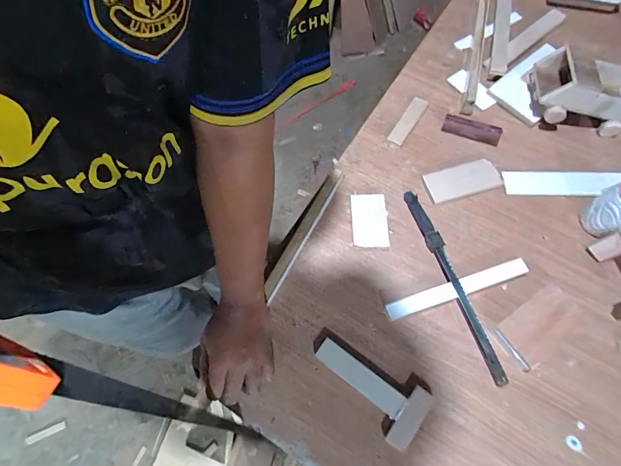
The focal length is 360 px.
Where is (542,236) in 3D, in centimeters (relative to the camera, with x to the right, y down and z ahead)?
(36.2, 0.6, 55.8)

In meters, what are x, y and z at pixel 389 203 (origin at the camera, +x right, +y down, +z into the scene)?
(0.132, -0.049, 0.595)

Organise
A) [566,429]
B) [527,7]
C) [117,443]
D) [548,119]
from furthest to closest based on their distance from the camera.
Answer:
1. [117,443]
2. [527,7]
3. [548,119]
4. [566,429]

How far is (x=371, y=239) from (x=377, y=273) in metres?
0.05

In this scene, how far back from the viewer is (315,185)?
4.833 feet

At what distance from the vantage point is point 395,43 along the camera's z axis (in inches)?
65.17

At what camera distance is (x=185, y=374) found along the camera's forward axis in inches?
46.47

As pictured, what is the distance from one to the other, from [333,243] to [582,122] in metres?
0.51

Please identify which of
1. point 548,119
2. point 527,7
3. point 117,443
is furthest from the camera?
point 117,443

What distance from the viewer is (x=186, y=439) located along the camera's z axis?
3.662 feet

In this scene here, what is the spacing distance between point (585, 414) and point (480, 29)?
0.67m

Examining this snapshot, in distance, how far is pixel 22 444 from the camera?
1135mm

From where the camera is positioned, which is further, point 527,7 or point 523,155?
point 527,7

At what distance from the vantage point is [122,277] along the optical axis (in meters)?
0.40

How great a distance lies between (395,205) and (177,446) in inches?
40.16

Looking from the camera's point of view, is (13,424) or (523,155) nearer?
(523,155)

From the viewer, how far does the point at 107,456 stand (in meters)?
1.12

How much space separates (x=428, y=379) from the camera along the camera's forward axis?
1.588ft

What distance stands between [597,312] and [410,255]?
0.872 ft

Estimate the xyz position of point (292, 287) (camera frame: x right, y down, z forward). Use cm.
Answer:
(-2.6, 8.2, 54.1)

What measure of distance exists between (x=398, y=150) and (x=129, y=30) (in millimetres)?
511

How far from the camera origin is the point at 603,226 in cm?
52.9

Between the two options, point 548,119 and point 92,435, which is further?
point 92,435
